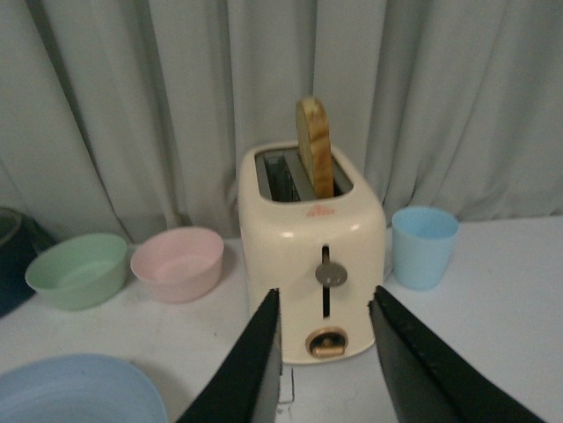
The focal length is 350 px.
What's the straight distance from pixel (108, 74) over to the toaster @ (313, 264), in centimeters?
About 32.5 cm
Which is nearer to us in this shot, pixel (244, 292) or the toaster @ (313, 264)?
The toaster @ (313, 264)
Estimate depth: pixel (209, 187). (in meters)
About 0.473 m
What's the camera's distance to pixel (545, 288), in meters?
About 0.422 m
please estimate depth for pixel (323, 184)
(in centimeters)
About 32.7 cm
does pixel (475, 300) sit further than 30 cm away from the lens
Yes
